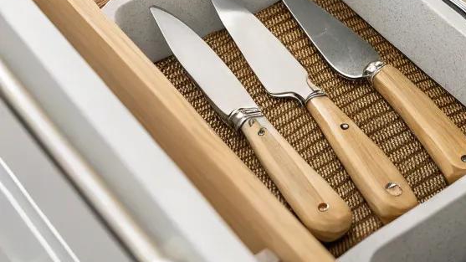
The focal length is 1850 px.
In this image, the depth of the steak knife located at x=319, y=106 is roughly 44.9 inches.
